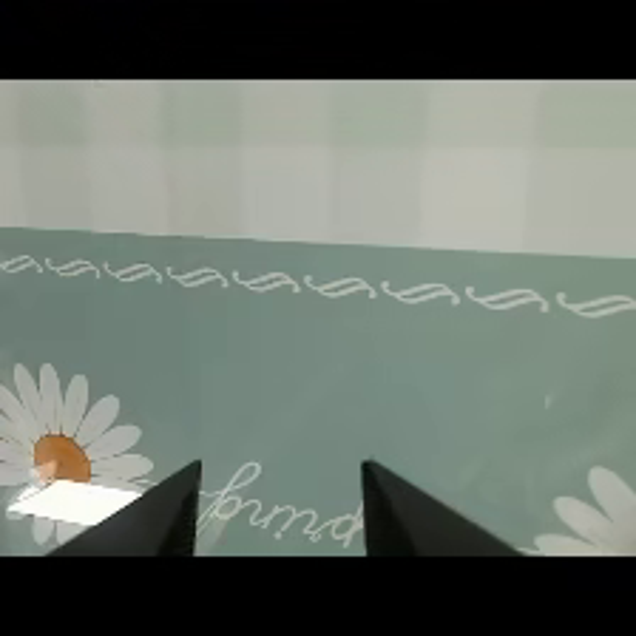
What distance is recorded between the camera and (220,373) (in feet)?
1.118

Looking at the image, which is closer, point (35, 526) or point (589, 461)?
point (589, 461)

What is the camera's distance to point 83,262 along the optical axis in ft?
1.149

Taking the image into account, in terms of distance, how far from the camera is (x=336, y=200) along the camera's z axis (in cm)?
29.3

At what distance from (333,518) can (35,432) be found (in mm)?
188

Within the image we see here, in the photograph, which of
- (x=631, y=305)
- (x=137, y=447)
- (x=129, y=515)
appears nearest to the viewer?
(x=129, y=515)

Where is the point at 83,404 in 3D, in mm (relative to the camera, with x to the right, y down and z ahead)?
(-112, 30, 377)

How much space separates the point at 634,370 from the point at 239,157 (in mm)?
196

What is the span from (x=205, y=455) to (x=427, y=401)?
12.6cm

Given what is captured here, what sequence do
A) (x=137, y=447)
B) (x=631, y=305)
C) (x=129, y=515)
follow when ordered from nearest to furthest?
(x=129, y=515) → (x=631, y=305) → (x=137, y=447)

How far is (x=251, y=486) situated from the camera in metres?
0.354

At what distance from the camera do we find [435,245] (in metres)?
0.284

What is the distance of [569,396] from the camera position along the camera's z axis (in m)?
0.284

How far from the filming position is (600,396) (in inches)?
11.02

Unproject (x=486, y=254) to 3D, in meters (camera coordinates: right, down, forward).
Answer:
(0.090, -0.042, 0.277)

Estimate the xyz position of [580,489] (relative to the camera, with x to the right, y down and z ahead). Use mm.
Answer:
(137, 62, 294)

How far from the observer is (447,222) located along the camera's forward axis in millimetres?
279

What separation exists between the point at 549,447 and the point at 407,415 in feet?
0.210

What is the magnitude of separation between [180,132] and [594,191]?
18.3 cm

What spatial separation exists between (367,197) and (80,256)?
0.159 m

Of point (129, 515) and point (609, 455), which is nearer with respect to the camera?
point (129, 515)

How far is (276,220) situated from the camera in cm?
30.6

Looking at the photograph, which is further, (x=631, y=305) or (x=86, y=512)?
(x=86, y=512)
